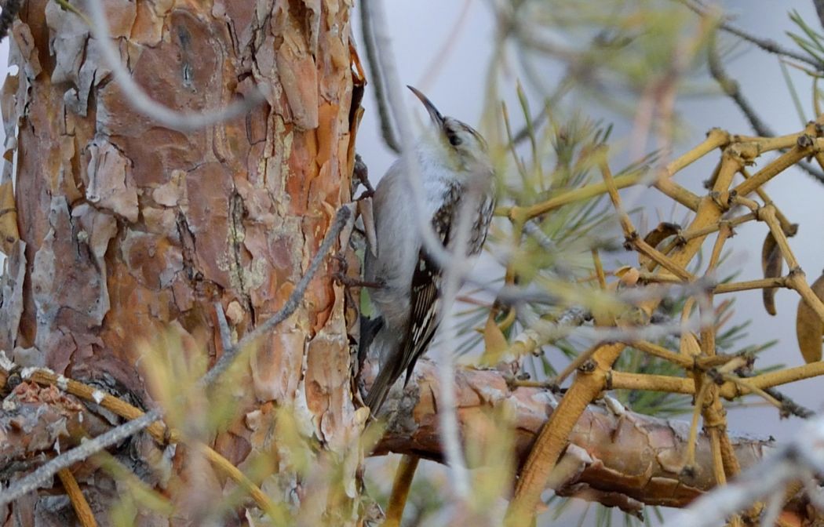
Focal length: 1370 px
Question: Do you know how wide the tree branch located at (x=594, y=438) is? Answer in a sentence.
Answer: I'd estimate 3.4 cm.

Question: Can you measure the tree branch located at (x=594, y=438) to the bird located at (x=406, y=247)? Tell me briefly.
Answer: approx 11.9 cm

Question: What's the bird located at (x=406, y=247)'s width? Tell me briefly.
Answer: Best guess: 4.5 cm.

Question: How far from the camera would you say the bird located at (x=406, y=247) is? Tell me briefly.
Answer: About 57.6 cm from the camera.

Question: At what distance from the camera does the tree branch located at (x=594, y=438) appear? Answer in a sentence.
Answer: It's 51.2 cm away.

